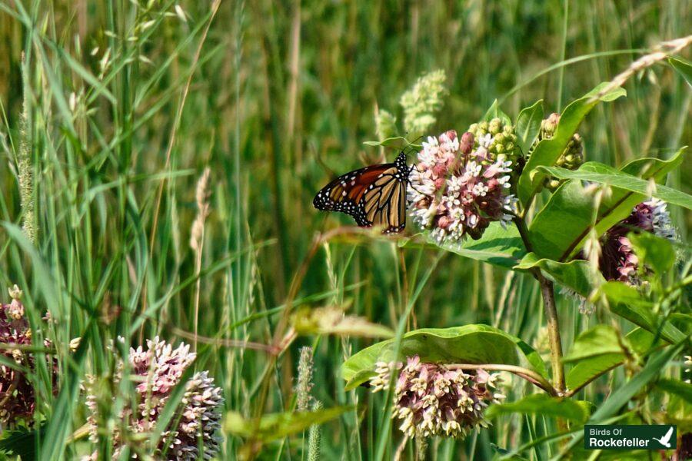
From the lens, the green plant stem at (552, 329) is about 72 centimeters away.
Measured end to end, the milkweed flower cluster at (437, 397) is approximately 7 centimeters.
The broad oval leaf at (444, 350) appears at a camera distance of 74 centimeters.
